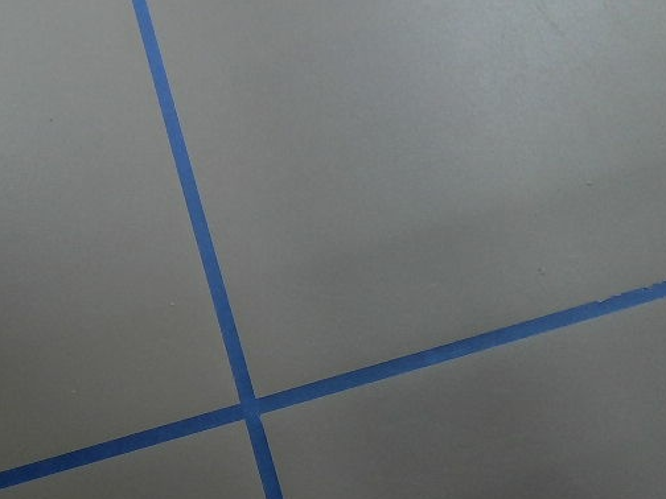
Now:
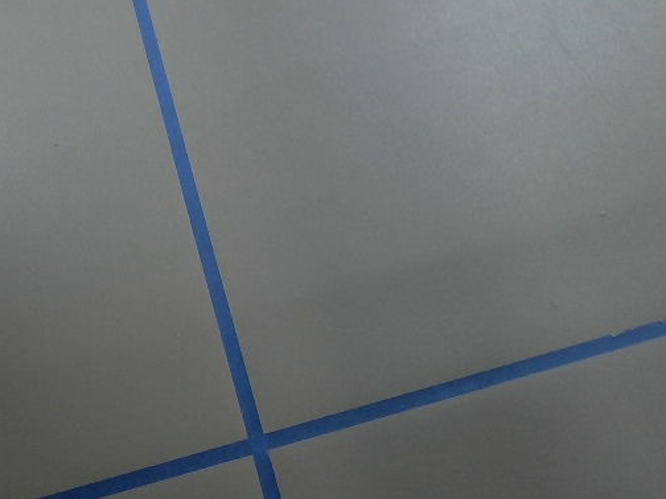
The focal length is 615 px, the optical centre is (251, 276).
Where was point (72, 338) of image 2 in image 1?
[66, 307]
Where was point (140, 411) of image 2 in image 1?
[134, 377]
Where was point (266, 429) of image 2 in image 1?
[258, 394]
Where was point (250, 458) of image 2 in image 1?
[242, 422]
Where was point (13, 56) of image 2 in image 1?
[9, 33]
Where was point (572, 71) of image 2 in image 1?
[559, 45]
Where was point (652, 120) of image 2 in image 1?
[638, 92]
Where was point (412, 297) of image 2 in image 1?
[402, 265]
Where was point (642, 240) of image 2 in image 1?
[629, 209]
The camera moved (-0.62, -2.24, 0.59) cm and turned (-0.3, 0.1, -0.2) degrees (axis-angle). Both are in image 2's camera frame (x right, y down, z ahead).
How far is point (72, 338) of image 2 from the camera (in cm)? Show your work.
Same point in image 1: (66, 307)
Lens distortion: small
Without the rotation = (66, 307) rotated by (0.3, -0.1, 0.2) degrees = (65, 303)
Shift in y = 303 - 338 = -35 px
Pixels from centre = 303 - 276 = 27 px
Depth = (focal length * move down - pixels from centre * move ahead) / shift = (615 * (-2.24) - 27 * 0.59) / (-35) = (-1377.6 - 15.93) / (-35) = -1393.53 / (-35) = 39.8 cm
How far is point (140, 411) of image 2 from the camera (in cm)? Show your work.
Same point in image 1: (134, 377)
Lens distortion: small
Without the rotation = (134, 377) rotated by (0.3, -0.1, 0.2) degrees = (133, 373)
Shift in y = 373 - 411 = -38 px
Pixels from centre = 373 - 276 = 97 px
Depth = (focal length * move down - pixels from centre * move ahead) / shift = (615 * (-2.24) - 97 * 0.59) / (-38) = (-1377.6 - 57.23) / (-38) = -1434.83 / (-38) = 37.8 cm
